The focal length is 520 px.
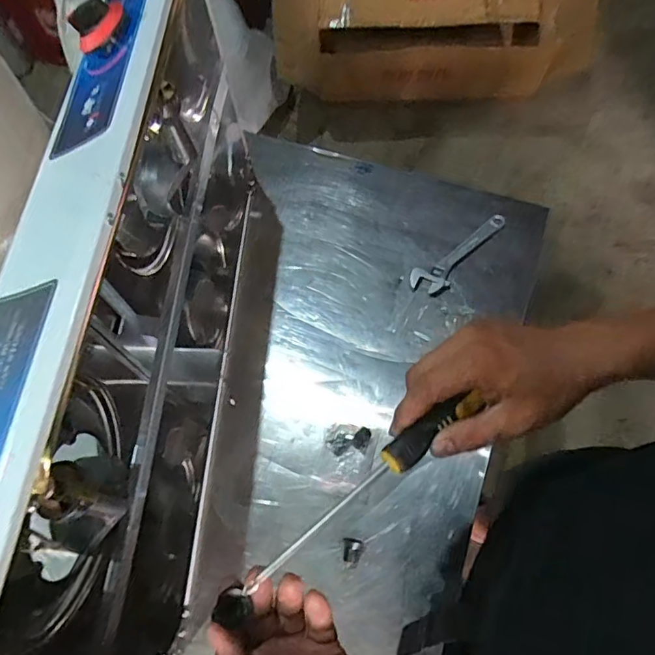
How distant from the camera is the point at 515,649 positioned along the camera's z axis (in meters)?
0.366

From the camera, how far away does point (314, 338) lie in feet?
2.529

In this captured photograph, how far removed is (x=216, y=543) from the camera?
65.1 cm

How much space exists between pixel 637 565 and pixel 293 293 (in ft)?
1.838

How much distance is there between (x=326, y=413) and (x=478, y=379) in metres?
0.406

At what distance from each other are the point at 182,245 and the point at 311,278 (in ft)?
0.673

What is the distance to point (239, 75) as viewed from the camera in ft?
5.728

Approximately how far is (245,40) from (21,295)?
1551 mm

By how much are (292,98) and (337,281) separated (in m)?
1.338

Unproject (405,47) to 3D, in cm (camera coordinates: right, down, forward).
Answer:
(25.1, -90.2, 166.5)

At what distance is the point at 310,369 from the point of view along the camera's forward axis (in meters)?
0.752

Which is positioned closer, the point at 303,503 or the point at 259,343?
the point at 303,503

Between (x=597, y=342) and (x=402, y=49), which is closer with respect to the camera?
(x=597, y=342)

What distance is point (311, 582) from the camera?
0.617m

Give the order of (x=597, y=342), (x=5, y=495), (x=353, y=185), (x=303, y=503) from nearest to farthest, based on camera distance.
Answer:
(x=5, y=495), (x=597, y=342), (x=303, y=503), (x=353, y=185)

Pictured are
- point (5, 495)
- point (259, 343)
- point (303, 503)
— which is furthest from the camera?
point (259, 343)

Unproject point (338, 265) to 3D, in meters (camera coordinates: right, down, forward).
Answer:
(0.017, -0.097, 0.816)

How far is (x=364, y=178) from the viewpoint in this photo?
0.893 m

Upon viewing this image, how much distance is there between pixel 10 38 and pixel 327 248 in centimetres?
198.1

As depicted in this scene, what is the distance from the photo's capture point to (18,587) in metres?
0.469

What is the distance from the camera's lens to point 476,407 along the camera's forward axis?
1.202ft

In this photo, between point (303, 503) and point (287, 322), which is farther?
point (287, 322)

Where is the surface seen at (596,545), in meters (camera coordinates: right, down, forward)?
(0.199, 0.162, 0.384)
